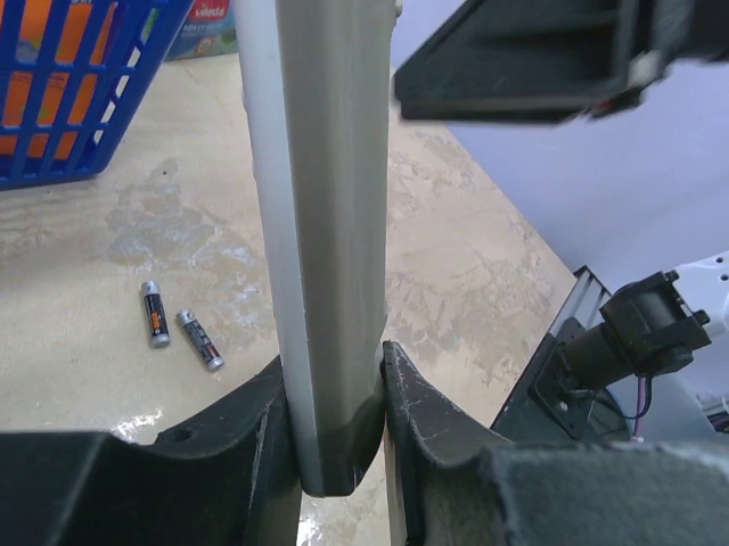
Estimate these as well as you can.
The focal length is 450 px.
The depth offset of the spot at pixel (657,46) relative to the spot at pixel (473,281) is -37 centimetres.
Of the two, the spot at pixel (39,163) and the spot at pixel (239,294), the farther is the spot at pixel (239,294).
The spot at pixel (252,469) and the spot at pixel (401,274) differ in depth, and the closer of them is the spot at pixel (252,469).
